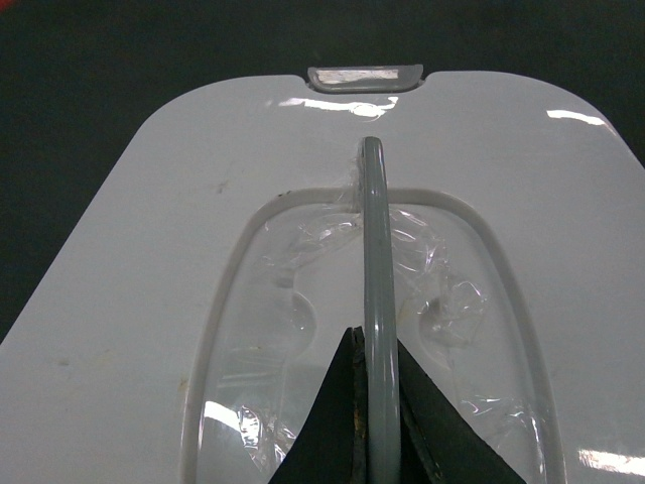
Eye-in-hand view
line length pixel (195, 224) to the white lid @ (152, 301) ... 35 millimeters
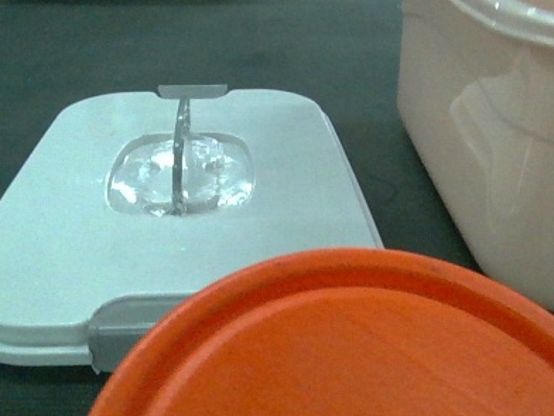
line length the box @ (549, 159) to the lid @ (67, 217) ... 267 millimeters
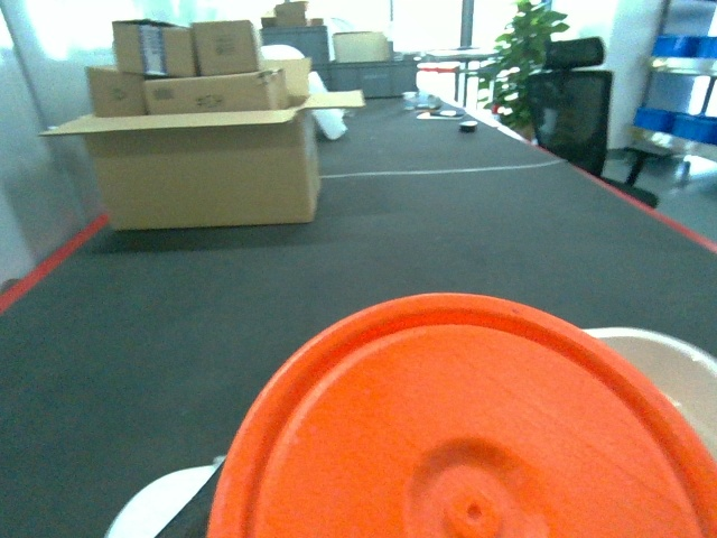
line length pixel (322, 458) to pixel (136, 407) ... 555 millimeters
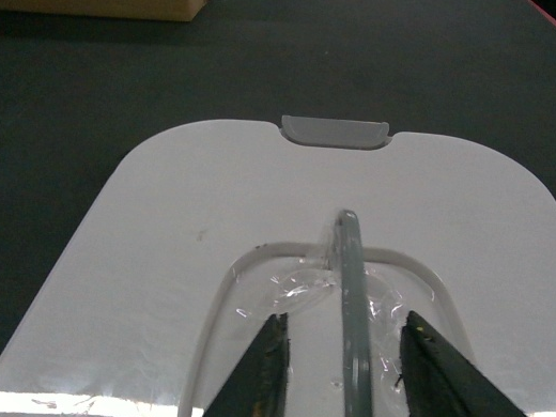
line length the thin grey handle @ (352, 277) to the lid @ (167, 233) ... 86 millimeters
